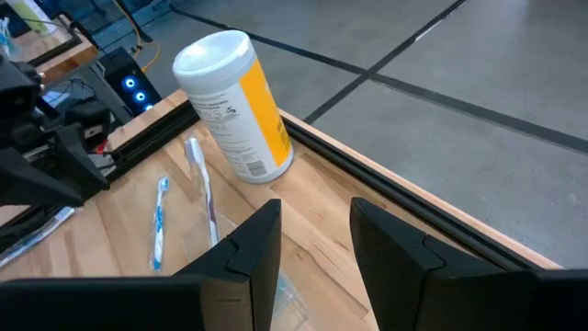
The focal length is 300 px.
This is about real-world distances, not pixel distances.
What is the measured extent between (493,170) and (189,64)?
1.406m

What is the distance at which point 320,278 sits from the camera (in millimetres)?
365

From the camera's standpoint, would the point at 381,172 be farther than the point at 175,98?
No

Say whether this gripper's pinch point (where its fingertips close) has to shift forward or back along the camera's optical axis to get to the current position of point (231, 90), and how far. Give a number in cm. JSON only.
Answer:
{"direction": "forward", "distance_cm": 25.6}

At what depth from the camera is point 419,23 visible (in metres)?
2.265

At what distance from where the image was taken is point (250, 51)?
1.198 ft

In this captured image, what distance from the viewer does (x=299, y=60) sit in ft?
7.831

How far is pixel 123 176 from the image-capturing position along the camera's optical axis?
24.12 inches

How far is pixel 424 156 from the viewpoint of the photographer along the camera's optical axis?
146.4 cm

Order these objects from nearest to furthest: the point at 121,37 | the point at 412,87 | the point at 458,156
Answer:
the point at 458,156
the point at 412,87
the point at 121,37

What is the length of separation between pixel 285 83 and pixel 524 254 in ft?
6.732

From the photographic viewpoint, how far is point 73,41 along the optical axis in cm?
136.6

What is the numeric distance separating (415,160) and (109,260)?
134.2 centimetres

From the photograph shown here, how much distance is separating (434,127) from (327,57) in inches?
42.37

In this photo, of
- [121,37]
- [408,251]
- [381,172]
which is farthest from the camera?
[121,37]

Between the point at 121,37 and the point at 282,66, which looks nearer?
the point at 282,66

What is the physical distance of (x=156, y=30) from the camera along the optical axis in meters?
3.891

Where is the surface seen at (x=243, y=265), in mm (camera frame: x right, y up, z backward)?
(-10, -21, -61)

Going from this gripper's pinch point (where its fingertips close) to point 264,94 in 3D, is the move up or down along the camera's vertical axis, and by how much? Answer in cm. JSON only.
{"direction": "up", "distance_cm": 11.0}

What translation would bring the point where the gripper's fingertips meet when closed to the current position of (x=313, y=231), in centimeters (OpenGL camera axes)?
(1.9, -7.5, -30.2)

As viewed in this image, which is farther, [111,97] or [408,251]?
[111,97]

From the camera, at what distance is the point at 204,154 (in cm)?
58.7

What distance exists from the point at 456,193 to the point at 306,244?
1.131 m

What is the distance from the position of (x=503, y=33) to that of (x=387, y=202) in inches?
84.65

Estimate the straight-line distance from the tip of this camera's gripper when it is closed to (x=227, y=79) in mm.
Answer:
286

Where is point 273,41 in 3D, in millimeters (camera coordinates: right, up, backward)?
(-175, 1110, -2736)

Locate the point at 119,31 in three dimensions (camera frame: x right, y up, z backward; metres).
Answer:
(-2.291, 1.744, -3.936)
